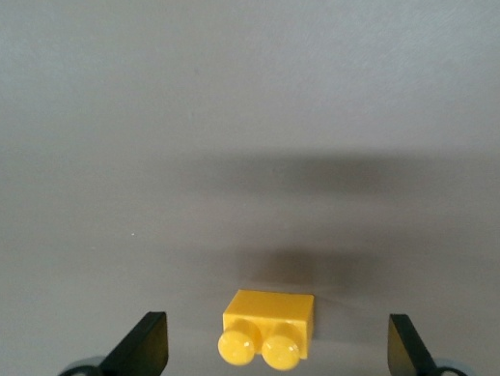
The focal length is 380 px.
**Question:** Robot, how far forward along the gripper's pointing direction is the yellow block from your fingertips?
A) 9.8 centimeters
B) 4.5 centimeters
C) 21.3 centimeters
**Answer:** A) 9.8 centimeters

**Question:** Tell me whether the yellow block is left or right of the end effector.
A) right
B) left
**Answer:** B) left

